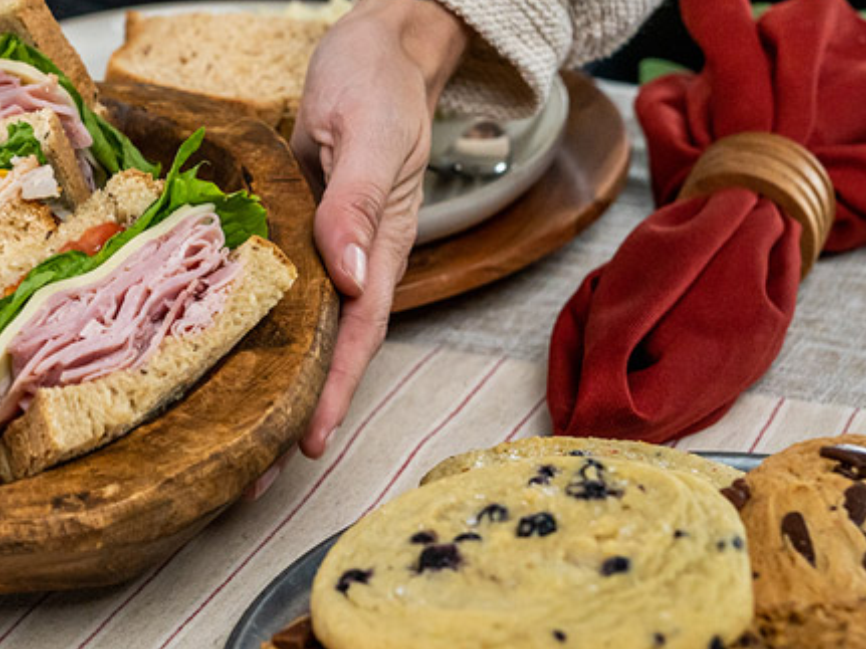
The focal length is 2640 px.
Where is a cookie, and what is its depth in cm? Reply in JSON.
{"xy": [537, 579], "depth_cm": 66.8}
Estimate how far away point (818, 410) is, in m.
0.900
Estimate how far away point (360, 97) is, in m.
0.899
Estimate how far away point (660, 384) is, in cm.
88.5
